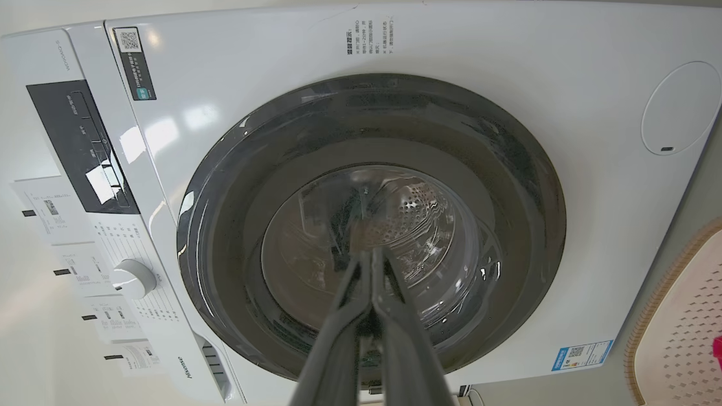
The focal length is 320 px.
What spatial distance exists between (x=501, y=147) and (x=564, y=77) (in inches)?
4.37

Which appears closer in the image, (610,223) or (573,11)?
(573,11)

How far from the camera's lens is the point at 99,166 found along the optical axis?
14.46 inches

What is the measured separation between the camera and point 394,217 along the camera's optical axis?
44.1cm

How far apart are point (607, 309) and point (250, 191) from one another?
0.57 metres

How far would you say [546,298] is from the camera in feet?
1.57

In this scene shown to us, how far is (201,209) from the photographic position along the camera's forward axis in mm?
346

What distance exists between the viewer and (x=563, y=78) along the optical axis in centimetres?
32.7

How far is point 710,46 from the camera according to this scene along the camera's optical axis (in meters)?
0.31

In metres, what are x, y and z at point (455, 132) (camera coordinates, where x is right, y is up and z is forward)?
(0.092, 0.068, 0.306)

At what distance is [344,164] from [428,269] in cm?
23.9

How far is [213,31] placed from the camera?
297 millimetres

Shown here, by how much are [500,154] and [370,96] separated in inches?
5.62

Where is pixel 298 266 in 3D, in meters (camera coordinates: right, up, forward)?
(-0.087, -0.090, 0.453)

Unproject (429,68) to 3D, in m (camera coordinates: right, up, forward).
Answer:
(0.069, 0.136, 0.318)

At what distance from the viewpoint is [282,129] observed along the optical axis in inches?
11.94

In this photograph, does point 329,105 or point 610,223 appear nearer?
point 329,105

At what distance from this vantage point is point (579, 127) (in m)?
0.35

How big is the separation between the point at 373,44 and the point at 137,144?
27.8cm

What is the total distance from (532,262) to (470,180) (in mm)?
150
